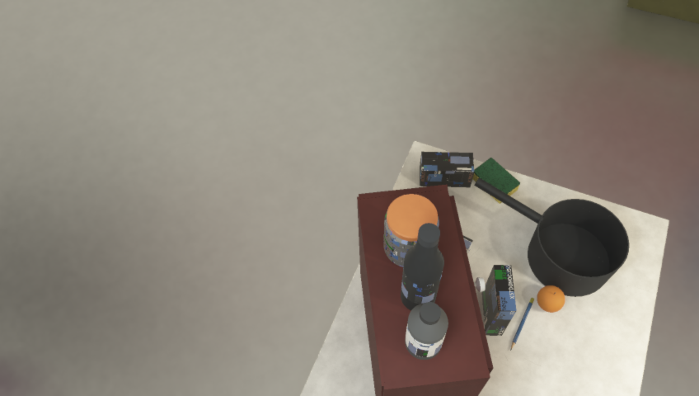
**Question:** Between the bottle seen at column 425, row 331 and the box seen at column 499, row 300, which is further from where the shot was taken?
a) the bottle
b) the box
**Answer:** b

**Question:** Check whether the distance from the camera to the pencil seen at column 522, row 322 is below 3 meters.
a) No
b) Yes
**Answer:** b

**Question:** I wonder if the surface at column 414, row 248 is further away from the camera than the surface at column 507, row 74.
a) Yes
b) No
**Answer:** b

**Question:** Is the surface at column 136, row 150 or the surface at column 601, row 231 the nearer one?
a) the surface at column 136, row 150
b) the surface at column 601, row 231
**Answer:** b

